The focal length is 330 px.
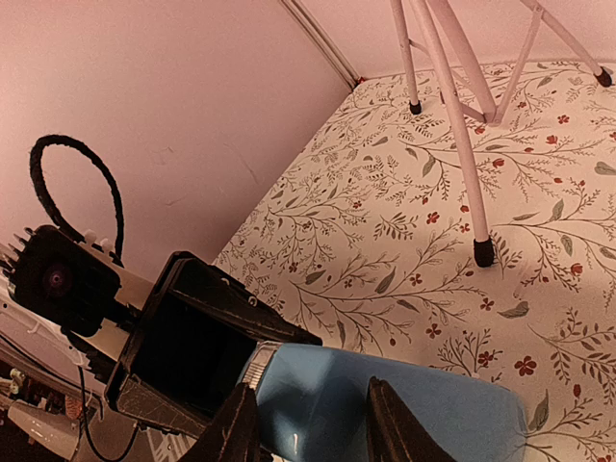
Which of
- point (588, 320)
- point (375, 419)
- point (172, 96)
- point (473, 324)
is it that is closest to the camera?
point (375, 419)

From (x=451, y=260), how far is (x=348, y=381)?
0.248 meters

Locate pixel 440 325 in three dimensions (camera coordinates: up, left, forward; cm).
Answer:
(-8.6, -11.7, 26.9)

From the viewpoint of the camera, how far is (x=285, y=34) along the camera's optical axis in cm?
67.4

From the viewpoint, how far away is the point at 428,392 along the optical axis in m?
0.106

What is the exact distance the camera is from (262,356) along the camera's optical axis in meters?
0.105

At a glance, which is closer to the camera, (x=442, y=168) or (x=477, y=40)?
(x=442, y=168)

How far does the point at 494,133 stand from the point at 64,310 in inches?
17.32

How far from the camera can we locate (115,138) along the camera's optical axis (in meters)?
0.539

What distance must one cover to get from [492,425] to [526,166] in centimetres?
27.8

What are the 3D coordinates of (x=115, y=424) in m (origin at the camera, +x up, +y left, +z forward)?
(-0.393, 0.388, 0.498)

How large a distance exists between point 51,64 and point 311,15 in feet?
1.876

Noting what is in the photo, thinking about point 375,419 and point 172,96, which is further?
point 172,96

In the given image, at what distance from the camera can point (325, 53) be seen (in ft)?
2.404

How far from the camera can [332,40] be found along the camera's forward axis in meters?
0.701

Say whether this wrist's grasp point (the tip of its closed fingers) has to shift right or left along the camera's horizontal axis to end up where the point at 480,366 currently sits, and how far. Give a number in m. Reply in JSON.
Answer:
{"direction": "right", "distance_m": 0.137}

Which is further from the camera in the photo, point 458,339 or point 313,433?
point 458,339

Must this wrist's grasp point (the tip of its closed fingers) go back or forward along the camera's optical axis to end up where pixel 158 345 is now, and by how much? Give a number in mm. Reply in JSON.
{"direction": "forward", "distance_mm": 52}

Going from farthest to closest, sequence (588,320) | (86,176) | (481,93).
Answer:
(86,176)
(481,93)
(588,320)

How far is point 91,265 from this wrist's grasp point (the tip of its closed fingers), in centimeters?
10.7

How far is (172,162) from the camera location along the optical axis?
61.7 cm

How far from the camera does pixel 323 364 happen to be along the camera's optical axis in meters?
0.089

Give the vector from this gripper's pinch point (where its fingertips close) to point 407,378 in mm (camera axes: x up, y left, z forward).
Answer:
(0, -33, 9)

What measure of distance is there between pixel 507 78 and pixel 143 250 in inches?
28.70

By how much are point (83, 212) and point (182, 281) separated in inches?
21.37

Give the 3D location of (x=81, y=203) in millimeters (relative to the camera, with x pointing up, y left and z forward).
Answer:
(49, 442, 529)

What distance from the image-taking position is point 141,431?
0.435 m
